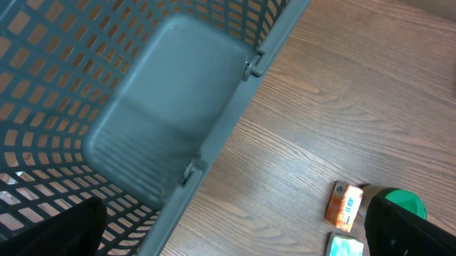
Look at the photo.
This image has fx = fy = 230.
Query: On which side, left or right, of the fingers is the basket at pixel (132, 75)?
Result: left
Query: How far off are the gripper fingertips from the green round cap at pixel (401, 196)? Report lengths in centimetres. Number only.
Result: 37.2
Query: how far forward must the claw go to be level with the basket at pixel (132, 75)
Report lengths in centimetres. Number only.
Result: 39.3
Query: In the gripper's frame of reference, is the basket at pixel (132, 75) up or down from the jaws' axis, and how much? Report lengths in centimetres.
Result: down 3.5
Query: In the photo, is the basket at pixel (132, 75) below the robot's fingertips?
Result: no
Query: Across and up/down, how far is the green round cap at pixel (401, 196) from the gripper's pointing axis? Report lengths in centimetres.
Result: right 26.3 and down 17.4
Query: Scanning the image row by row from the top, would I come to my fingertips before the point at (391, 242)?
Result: yes
